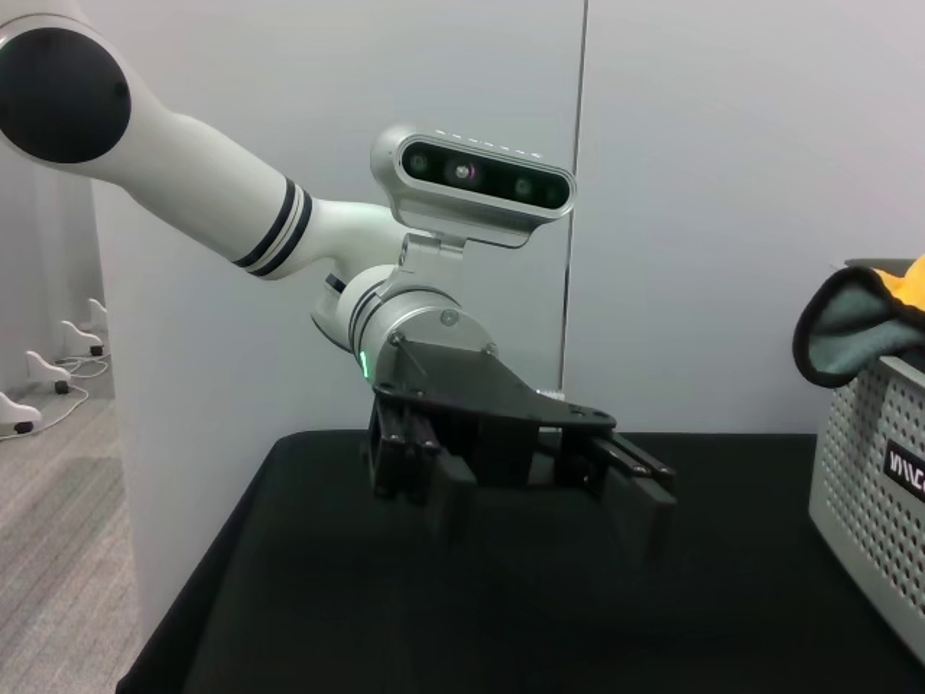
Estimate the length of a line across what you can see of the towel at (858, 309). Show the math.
True span ≈ 6.1 cm
Edge pixels: (853, 264), (865, 366)
Span in pixels = √((865 - 853)² + (366 - 264)²) = 103 px
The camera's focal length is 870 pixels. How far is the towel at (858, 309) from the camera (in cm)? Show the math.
Depth = focal length · true span / span in pixels = 870 · 6.1 / 103 = 51.5 cm
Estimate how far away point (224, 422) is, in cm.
78.6
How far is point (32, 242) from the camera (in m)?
2.95
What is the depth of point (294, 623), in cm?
48.8
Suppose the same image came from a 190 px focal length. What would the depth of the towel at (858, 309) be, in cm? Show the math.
Depth = focal length · true span / span in pixels = 190 · 6.1 / 103 = 11.3 cm
